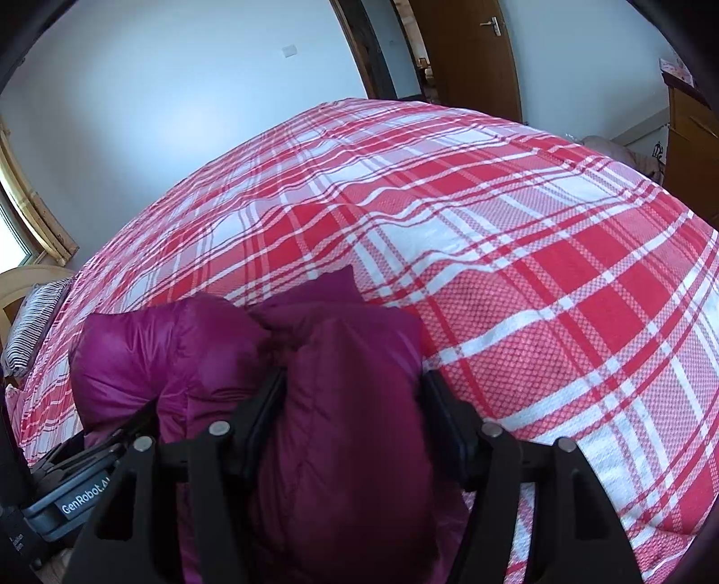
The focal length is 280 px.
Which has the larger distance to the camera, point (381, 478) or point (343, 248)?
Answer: point (343, 248)
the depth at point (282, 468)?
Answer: 7.6 cm
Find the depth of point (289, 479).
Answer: 7.3 cm
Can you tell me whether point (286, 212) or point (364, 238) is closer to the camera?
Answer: point (364, 238)
